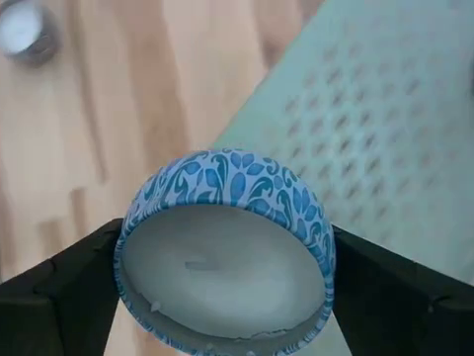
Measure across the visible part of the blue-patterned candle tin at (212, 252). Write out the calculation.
Real size ≈ 5.8 cm
Edges: (114, 252), (335, 252)
Size in pixels = 335 - 114 = 221 px
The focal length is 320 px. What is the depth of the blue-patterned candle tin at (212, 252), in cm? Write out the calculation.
Depth = focal length · real size / size in pixels = 320 · 5.8 / 221 = 8.4 cm
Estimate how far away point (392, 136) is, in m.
0.147
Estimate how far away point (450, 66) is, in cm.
14.2
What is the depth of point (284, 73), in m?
0.155
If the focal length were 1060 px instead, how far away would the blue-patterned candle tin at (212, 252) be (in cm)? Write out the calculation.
Depth = focal length · real size / size in pixels = 1060 · 5.8 / 221 = 27.8 cm
